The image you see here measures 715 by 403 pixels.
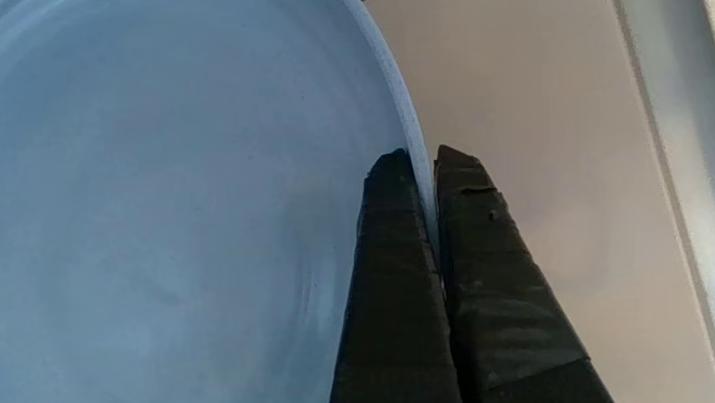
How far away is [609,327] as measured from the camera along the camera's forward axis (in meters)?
0.30

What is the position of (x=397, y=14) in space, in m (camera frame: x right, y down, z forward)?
(0.022, -0.104, 0.324)

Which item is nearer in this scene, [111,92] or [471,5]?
[111,92]

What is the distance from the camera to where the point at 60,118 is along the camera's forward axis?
0.725ft

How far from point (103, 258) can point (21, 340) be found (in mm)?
42

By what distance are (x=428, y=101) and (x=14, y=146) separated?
7.86 inches

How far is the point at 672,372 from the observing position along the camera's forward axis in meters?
0.28

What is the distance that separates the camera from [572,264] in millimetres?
300

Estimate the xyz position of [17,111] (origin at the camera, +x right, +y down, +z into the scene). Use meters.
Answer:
(-0.126, -0.033, 0.222)

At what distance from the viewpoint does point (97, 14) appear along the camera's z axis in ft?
0.68

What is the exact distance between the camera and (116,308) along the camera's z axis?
0.718 feet

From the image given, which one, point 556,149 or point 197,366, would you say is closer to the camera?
point 197,366

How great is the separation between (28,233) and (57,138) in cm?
3.8

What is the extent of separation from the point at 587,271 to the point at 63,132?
245mm

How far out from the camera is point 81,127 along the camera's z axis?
0.22m

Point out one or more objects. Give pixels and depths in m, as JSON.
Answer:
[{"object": "light-blue plate", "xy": [104, 225], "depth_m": 0.221}]

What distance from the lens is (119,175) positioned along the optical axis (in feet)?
0.71
